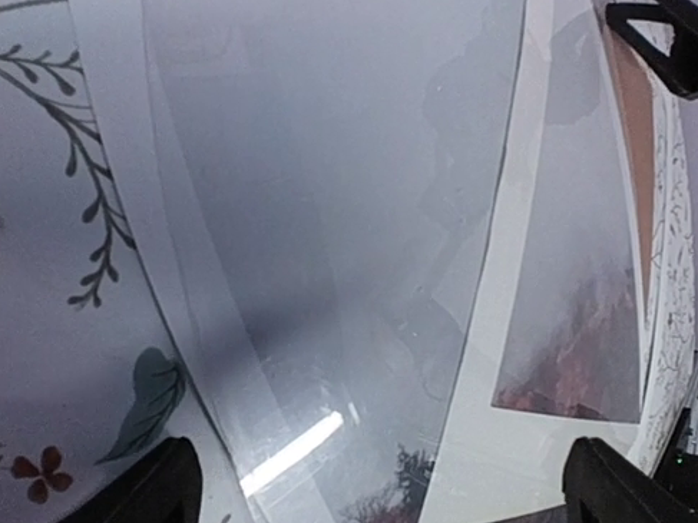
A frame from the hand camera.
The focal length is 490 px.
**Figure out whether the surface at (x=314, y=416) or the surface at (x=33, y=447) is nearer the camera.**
The surface at (x=33, y=447).

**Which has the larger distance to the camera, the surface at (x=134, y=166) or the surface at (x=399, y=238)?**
The surface at (x=399, y=238).

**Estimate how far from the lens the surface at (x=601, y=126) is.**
25.4 centimeters.

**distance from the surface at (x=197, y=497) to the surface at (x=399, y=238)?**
9.0 centimeters.

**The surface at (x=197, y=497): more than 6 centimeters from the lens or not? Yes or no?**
Yes.

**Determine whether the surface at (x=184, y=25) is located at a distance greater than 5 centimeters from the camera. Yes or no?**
Yes.

